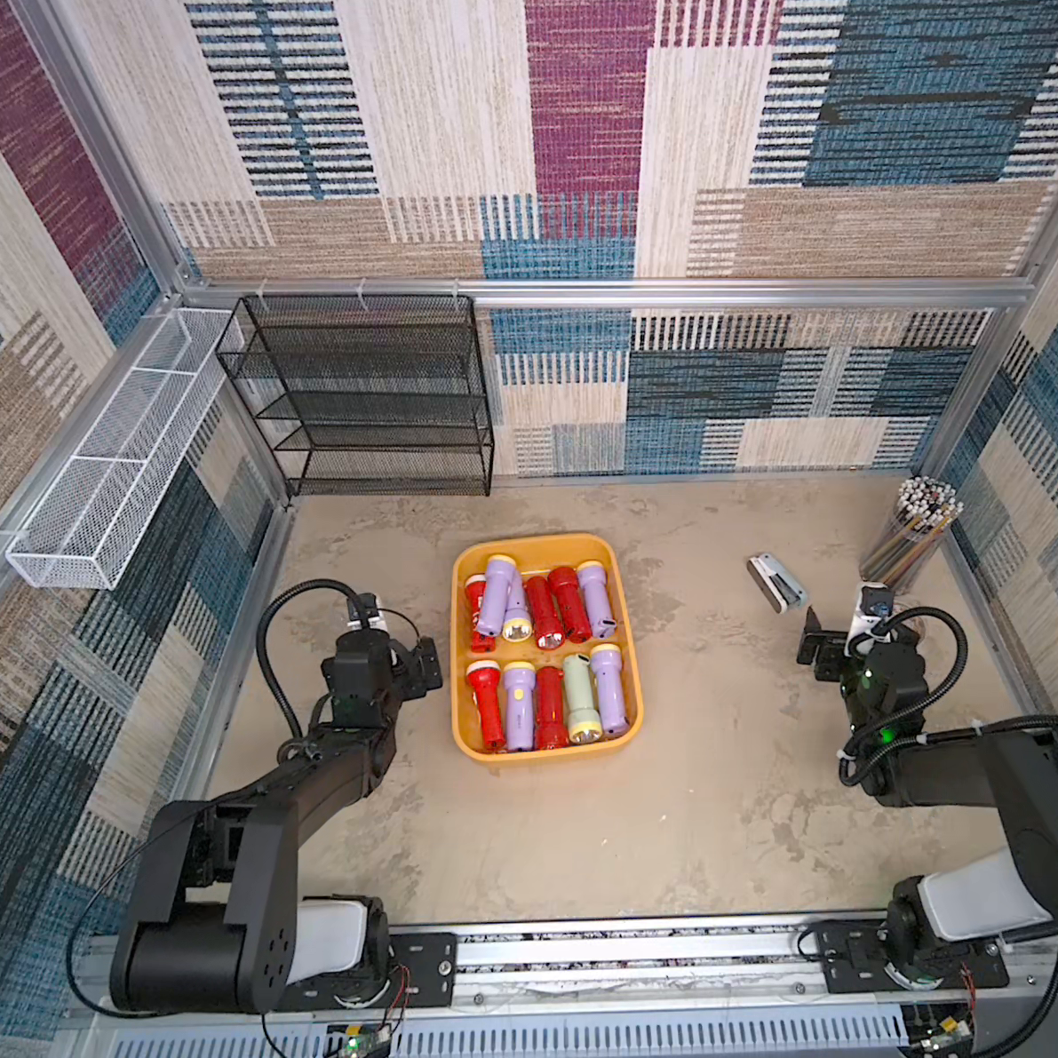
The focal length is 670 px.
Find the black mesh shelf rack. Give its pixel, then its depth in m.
(359, 395), 1.113 m
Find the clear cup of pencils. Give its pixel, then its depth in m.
(926, 507), 0.928 m
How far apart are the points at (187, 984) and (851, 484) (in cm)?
118.1
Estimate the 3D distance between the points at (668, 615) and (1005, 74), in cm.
78.5
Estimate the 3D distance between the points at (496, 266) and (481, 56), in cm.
25.0
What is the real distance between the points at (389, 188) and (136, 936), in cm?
81.9
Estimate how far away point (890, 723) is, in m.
0.71
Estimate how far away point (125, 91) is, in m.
0.77
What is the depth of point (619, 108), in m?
0.79
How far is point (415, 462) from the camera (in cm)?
121.7
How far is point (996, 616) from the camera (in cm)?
107.7
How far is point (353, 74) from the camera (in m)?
0.76
